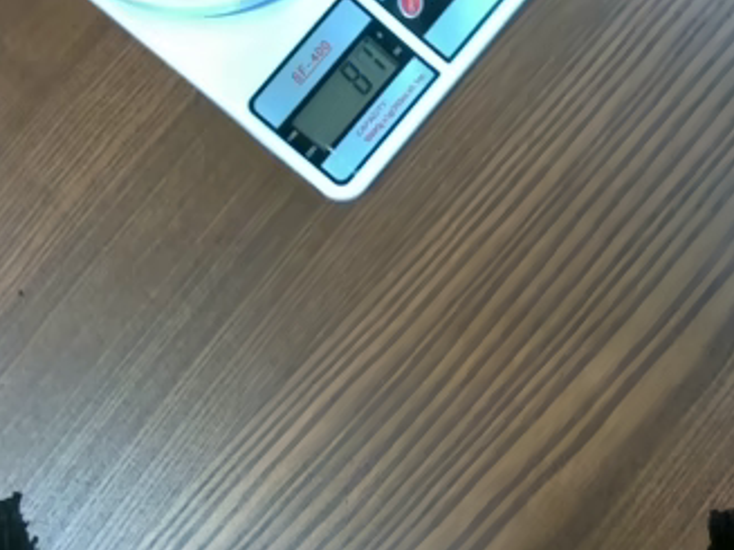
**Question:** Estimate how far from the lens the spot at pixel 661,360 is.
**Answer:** around 0.328 meters

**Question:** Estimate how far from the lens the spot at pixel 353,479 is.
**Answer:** around 0.326 meters

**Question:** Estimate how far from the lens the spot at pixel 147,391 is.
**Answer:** around 0.331 meters

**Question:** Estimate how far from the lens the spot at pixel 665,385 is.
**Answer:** around 0.327 meters

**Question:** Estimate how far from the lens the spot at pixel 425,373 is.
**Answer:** around 0.329 meters

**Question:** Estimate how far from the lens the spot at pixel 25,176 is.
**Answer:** around 0.339 meters

